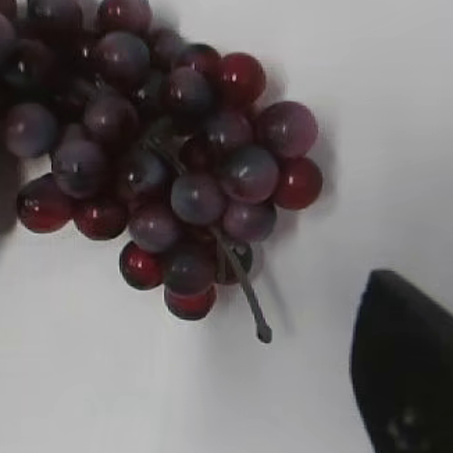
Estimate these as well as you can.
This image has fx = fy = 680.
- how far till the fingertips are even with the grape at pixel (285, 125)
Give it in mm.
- 102 mm
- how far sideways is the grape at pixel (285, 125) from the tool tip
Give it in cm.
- 3.9 cm to the right
